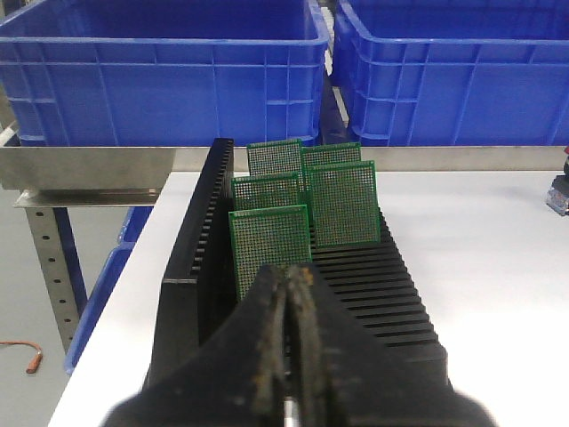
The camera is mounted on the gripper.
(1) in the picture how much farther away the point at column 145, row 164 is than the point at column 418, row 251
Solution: 15.8cm
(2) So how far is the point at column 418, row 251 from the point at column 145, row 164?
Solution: 38.1cm
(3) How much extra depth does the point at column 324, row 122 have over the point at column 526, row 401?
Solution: 38.3cm
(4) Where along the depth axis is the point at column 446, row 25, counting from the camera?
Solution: 82.1cm
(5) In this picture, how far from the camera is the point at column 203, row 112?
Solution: 58.0cm
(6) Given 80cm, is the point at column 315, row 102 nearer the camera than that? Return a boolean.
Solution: True
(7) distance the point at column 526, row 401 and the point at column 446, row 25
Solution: 71.0cm
